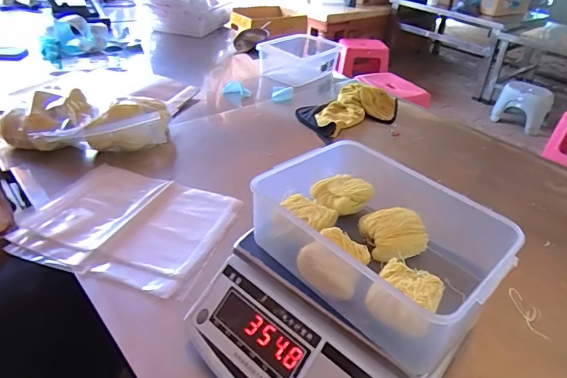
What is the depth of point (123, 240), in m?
0.65
